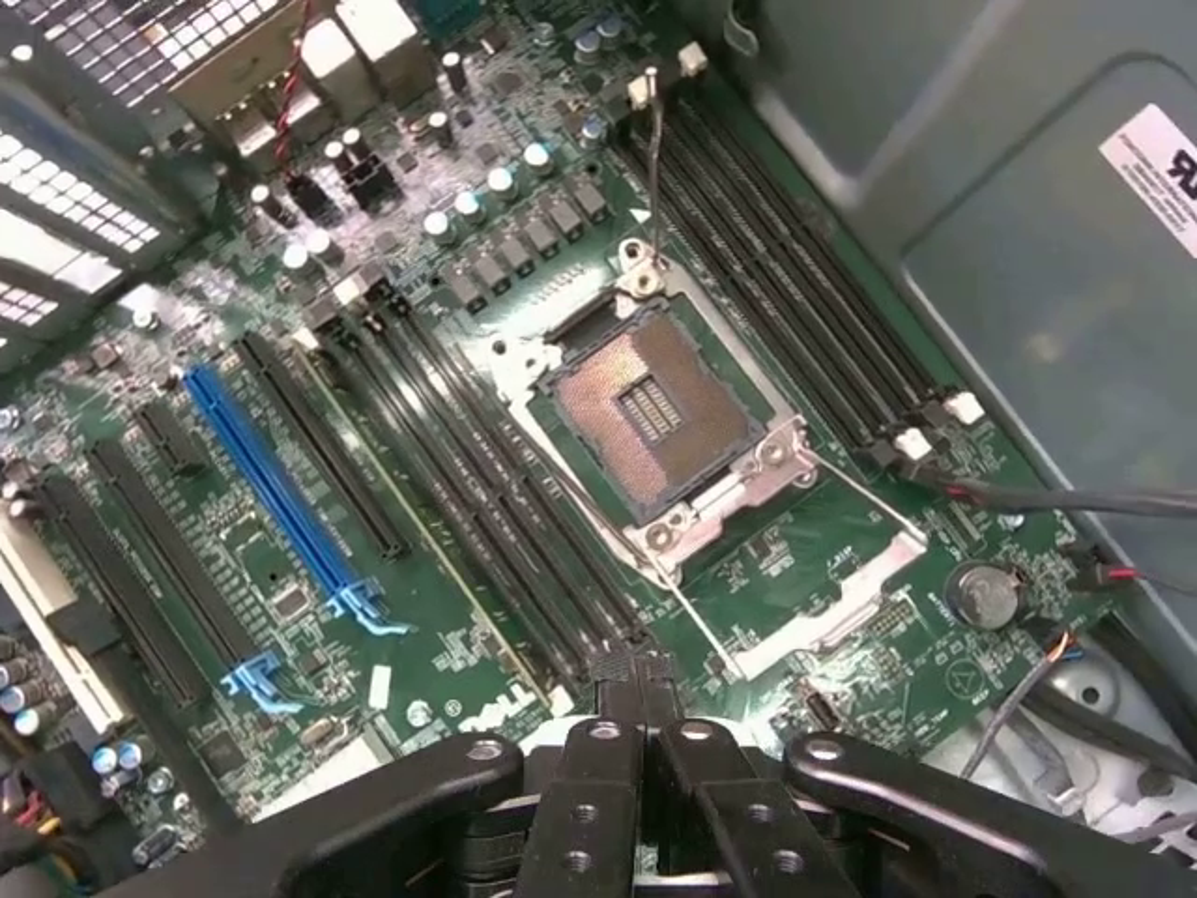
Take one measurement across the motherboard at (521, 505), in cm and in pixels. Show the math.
Actual size ≈ 31.0 cm
Opposite edges: (125, 808), (859, 247)
Size in pixels = √((859 − 125)² + (808 − 247)²) = 924 px
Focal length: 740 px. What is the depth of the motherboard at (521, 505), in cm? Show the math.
Depth = focal length × actual size / size in pixels = 740 × 31.0 / 924 = 24.8 cm
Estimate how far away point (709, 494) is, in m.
0.239
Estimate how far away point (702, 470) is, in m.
0.243
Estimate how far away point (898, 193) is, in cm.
21.9
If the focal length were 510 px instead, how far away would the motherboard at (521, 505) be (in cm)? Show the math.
Depth = focal length × actual size / size in pixels = 510 × 31.0 / 924 = 17.1 cm
